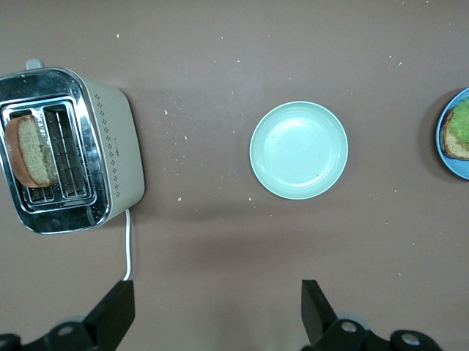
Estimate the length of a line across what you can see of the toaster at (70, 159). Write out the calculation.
True span ≈ 24.1 cm
Edges: (54, 67), (83, 228)
Span in pixels = √((83 - 54)² + (228 - 67)²) = 164 px
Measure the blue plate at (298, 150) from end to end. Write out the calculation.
True span ≈ 19.8 cm
Edges: (298, 102), (298, 199)
Span in pixels = 199 - 102 = 97 px
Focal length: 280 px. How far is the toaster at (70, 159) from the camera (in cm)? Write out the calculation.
Distance = focal length × true span / span in pixels = 280 × 24.1 / 164 = 41.1 cm
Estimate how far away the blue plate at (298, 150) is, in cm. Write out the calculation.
Distance = focal length × true span / span in pixels = 280 × 19.8 / 97 = 57.2 cm
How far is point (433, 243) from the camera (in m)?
0.62
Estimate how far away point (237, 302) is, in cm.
64.9
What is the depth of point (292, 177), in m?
0.60
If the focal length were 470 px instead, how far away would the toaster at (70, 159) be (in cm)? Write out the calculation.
Distance = focal length × true span / span in pixels = 470 × 24.1 / 164 = 69.1 cm
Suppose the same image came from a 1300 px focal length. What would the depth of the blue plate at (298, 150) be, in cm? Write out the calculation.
Distance = focal length × true span / span in pixels = 1300 × 19.8 / 97 = 265.4 cm
